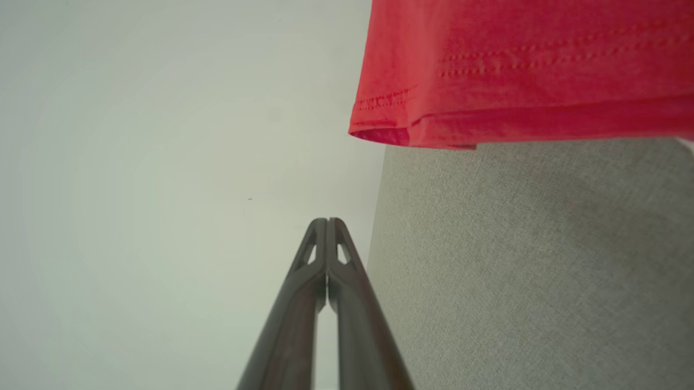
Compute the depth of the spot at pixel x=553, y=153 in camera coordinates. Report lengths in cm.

14.5 cm.

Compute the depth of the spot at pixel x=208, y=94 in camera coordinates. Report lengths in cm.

Maybe 51.0 cm.

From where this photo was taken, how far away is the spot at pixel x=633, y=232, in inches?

It's 4.4 in away.

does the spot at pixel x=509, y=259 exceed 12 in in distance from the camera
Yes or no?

No

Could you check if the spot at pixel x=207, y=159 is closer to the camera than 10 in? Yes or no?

No

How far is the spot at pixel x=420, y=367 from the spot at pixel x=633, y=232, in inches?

That's roughly 9.6 in.

